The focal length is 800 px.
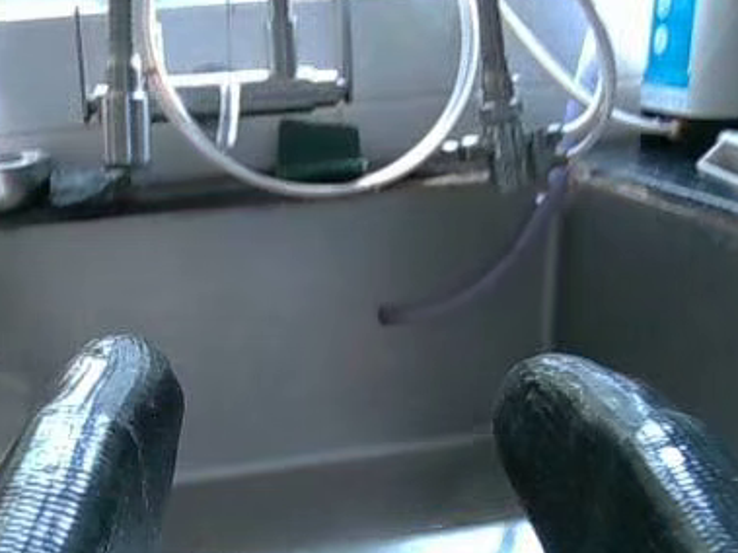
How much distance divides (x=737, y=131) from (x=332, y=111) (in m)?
0.286

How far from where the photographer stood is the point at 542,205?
0.613m

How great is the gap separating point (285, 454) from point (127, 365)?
1.855 ft

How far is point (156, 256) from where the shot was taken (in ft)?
1.849

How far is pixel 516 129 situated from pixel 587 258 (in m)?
0.149

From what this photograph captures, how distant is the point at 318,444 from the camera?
63.6 centimetres

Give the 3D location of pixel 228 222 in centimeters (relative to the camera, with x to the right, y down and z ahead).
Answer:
(-10.2, -4.0, 56.9)

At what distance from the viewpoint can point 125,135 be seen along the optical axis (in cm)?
37.9

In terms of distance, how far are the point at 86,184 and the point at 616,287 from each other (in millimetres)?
371

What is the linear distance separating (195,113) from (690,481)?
52.9 cm

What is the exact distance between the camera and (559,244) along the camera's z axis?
2.036 feet

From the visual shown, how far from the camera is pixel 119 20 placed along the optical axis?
15.09 inches

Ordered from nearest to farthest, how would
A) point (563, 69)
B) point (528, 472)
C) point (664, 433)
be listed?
point (664, 433) → point (528, 472) → point (563, 69)

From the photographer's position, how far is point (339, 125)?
62.5cm

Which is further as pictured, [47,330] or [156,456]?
[47,330]

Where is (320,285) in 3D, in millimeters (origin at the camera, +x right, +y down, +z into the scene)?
(-38, 6, 598)

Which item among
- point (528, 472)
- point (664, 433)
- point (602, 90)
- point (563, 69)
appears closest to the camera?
point (664, 433)

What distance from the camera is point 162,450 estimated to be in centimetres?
8.4

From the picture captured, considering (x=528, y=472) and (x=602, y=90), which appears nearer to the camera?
(x=528, y=472)

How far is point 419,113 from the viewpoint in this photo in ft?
2.113

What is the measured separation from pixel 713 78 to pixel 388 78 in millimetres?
228

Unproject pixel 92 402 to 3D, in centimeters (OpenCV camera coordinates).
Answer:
(-2.7, 1.2, 7.4)
